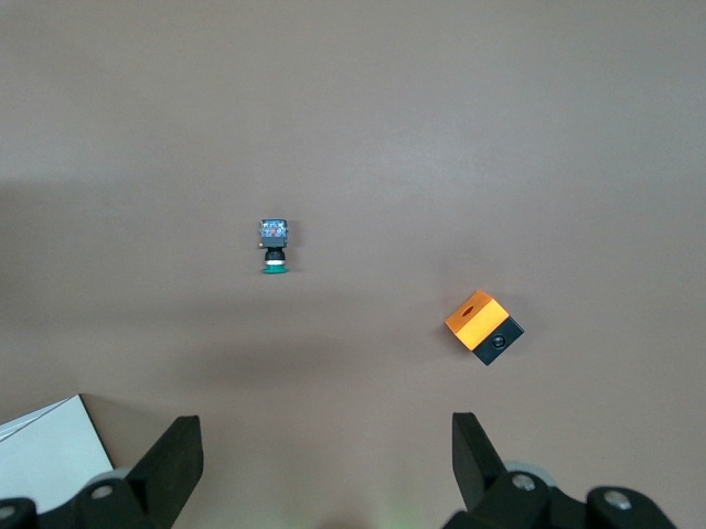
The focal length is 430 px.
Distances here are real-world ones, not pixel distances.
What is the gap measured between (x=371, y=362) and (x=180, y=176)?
1.319 feet

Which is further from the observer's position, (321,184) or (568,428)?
(568,428)

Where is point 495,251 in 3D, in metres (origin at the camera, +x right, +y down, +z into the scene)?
(0.211, -0.022, 0.640)

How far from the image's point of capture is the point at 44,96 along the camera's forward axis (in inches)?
24.40

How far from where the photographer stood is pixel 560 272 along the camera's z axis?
64.3 cm

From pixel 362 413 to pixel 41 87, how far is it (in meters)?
0.686

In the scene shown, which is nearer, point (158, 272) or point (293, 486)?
point (158, 272)

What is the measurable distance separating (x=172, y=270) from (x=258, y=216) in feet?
0.517

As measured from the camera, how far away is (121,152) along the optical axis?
24.75 inches

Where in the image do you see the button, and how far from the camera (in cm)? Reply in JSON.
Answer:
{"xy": [275, 244], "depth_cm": 61.7}

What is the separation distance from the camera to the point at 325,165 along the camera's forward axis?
62.7cm

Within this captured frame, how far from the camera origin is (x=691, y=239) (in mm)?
634

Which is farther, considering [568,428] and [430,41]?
[568,428]

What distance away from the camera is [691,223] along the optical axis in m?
0.631

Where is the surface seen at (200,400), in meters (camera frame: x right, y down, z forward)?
(-0.247, 0.214, 0.675)

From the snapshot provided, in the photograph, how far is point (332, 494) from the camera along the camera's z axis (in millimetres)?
694

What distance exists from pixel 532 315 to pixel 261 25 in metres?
0.584

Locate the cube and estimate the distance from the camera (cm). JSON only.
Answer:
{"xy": [483, 328], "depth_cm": 57.5}

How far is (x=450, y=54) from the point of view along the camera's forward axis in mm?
605
